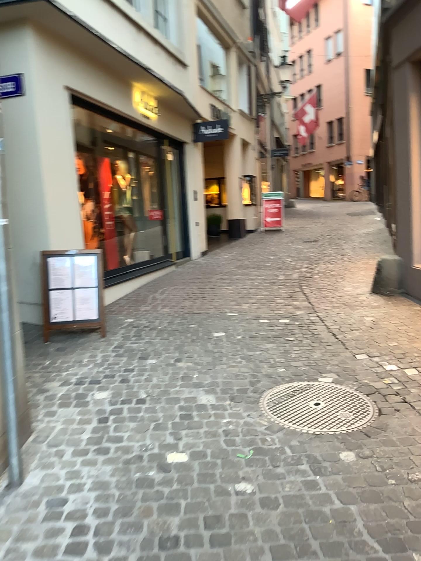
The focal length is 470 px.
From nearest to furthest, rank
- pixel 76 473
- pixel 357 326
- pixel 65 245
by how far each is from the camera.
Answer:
1. pixel 76 473
2. pixel 357 326
3. pixel 65 245

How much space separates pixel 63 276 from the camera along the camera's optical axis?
4387 mm

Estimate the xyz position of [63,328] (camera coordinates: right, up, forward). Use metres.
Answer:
(-1.39, -0.52, 4.47)

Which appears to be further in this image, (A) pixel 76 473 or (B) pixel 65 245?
(B) pixel 65 245

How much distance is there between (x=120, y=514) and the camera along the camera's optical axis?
6.58 ft

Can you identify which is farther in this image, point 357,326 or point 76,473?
point 357,326

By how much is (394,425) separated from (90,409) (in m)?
1.84

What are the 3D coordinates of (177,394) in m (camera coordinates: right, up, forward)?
(-0.22, -0.81, 3.17)

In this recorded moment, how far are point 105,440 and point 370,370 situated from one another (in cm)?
201

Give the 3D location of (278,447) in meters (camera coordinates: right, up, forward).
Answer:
(0.37, -0.92, 2.51)

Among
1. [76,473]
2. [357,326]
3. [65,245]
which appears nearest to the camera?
[76,473]

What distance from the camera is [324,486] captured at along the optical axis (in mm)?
2154

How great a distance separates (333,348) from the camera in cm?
400

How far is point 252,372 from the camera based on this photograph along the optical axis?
11.6 ft

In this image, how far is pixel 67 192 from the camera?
4945 mm

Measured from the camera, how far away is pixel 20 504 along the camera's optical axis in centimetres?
212

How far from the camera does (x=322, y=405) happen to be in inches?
117

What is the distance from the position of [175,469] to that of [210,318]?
2672 millimetres

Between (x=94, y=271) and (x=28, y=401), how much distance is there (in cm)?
165

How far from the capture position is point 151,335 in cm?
444

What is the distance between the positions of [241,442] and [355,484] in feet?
2.11

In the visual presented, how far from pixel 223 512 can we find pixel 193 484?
25 centimetres
